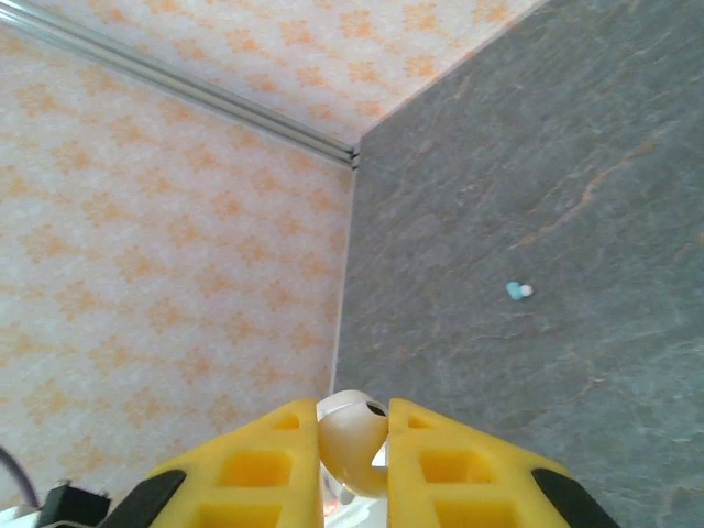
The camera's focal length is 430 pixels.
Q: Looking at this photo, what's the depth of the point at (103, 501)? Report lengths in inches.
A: approx. 6.7 inches
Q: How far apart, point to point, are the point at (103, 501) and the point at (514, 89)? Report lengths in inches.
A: approx. 22.8 inches
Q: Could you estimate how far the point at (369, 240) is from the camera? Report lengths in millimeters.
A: approx. 756 millimeters
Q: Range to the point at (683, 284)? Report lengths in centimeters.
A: approx. 34.2 centimeters
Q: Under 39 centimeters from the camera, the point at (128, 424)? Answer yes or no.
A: no
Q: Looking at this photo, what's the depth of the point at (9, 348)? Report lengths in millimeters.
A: approx. 573 millimeters
